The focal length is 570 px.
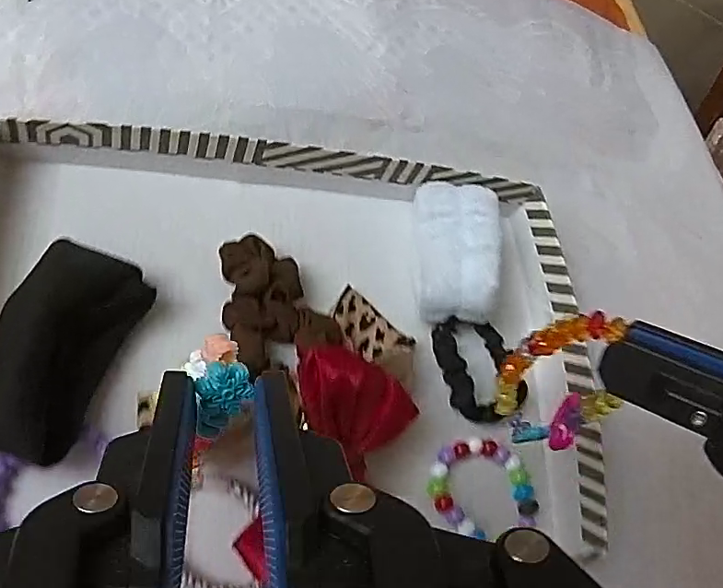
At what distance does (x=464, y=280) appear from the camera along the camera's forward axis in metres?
0.293

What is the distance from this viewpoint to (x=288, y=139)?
0.317 meters

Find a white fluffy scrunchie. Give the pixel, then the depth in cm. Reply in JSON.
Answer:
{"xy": [458, 252], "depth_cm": 30.1}

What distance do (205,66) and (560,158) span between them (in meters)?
0.270

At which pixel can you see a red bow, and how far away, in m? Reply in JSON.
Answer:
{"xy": [356, 400], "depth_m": 0.239}

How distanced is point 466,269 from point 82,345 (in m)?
0.192

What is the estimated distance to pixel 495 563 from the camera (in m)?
0.076

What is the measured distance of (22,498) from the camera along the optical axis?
202 mm

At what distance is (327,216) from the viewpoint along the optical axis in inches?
12.62

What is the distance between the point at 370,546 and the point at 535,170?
371 mm

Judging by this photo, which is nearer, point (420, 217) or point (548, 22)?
point (420, 217)

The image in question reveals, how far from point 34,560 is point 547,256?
12.83 inches

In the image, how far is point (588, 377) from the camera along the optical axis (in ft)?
0.991

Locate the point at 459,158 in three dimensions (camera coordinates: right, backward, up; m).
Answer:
(0.067, -0.367, 0.088)

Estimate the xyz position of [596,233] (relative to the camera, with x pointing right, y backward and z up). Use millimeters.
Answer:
(183, -409, 42)

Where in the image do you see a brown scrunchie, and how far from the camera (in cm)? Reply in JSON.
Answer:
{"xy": [264, 294], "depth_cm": 26.5}

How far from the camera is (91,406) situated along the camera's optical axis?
23.2 cm

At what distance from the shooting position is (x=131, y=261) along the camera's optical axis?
26.6 centimetres

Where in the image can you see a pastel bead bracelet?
[481,483]

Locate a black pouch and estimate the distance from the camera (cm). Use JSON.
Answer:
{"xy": [52, 354], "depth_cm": 20.2}

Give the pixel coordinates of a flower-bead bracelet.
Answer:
(223, 388)

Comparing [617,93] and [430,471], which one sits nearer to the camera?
[430,471]

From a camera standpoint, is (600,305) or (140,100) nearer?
(140,100)
